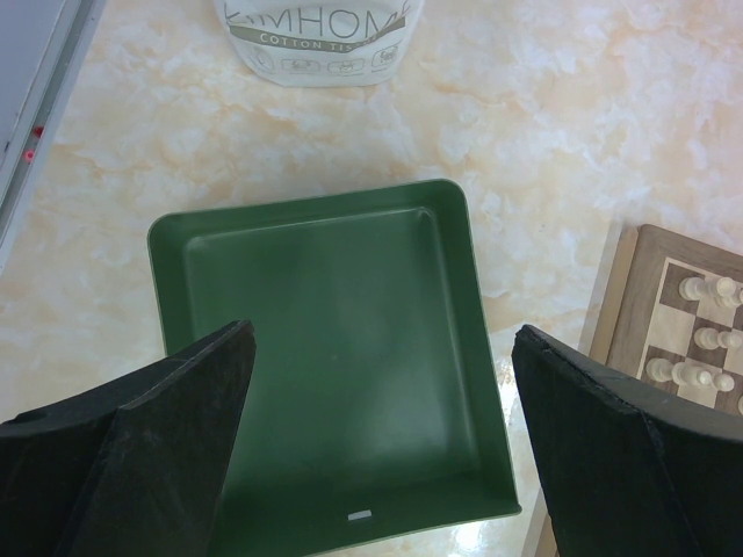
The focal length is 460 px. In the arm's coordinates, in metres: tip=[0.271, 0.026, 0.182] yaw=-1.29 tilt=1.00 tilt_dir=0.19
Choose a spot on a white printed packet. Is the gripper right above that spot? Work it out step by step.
White printed packet: at (319, 42)
Going straight down, the gripper lands at: (348, 336)
Gap right in the image ≈ -0.023 m
Gap up in the image ≈ 0.171 m
Image right, in the arm's axes = (cos(yaw), sin(yaw)) = (cos(-1.29), sin(-1.29)) = (0.277, -0.961)
Image up, in the arm's axes = (-sin(yaw), cos(yaw)) = (0.961, 0.277)
Move = gap right * image right + gap up * image up = -0.023 * (0.277, -0.961) + 0.171 * (0.961, 0.277) = (0.158, 0.069) m
Goal = tip + move = (0.271, 0.026) + (0.158, 0.069) = (0.429, 0.095) m
Length of the move = sqrt(0.158^2 + 0.069^2) = 0.172 m
Lined up (within 0.02 m)? 0.172 >= 0.02, so no
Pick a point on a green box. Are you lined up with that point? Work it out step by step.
Green box: at (187, 267)
Going straight down, the gripper lands at: (348, 336)
Gap right in the image ≈ -0.108 m
Gap up in the image ≈ 0.046 m
Image right, in the arm's axes = (cos(yaw), sin(yaw)) = (cos(-1.29), sin(-1.29)) = (0.277, -0.961)
Image up, in the arm's axes = (-sin(yaw), cos(yaw)) = (0.961, 0.277)
Move = gap right * image right + gap up * image up = -0.108 * (0.277, -0.961) + 0.046 * (0.961, 0.277) = (0.014, 0.117) m
Goal = tip + move = (0.271, 0.026) + (0.014, 0.117) = (0.285, 0.143) m
Length of the move = sqrt(0.014^2 + 0.117^2) = 0.118 m
Lined up (within 0.02 m)? 0.118 >= 0.02, so no
